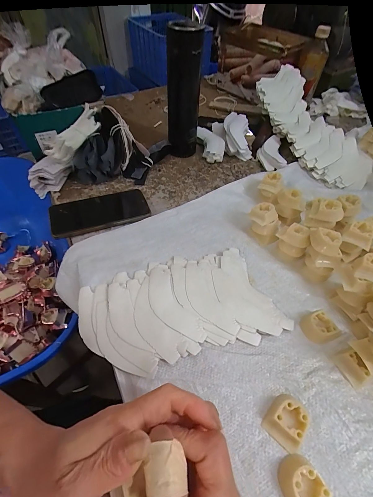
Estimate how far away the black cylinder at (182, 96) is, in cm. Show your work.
Edge pixels: (187, 19), (177, 157)
Actual size: about 28.0 cm
Size in pixels = sqrt((187 - 177)^2 + (157 - 19)^2) = 138 px
Focal length: about 250 px
Depth = focal length * actual size / size in pixels = 250 * 28.0 / 138 = 50.7 cm
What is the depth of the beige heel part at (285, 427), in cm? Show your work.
Edge pixels: (268, 407), (303, 440)
Actual size: about 4.8 cm
Size in pixels = sqrt((303 - 268)^2 + (440 - 407)^2) = 48 px
Depth = focal length * actual size / size in pixels = 250 * 4.8 / 48 = 25.0 cm
